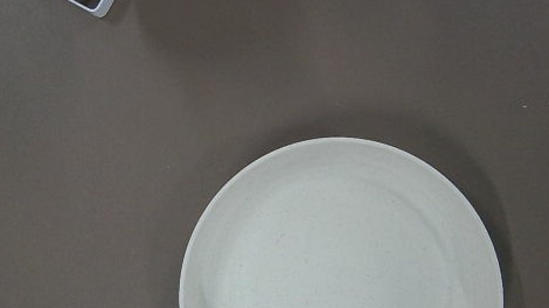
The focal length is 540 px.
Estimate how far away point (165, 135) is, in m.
0.38
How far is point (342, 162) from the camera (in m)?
0.36
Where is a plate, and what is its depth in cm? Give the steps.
Location: (341, 296)
Opposite edges: (180, 281), (500, 281)
Apparent size = 500 - 180 = 320 px
Physical size: about 20.1 cm
Depth = focal length * physical size / apparent size = 540 * 20.1 / 320 = 33.9 cm
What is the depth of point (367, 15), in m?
0.37
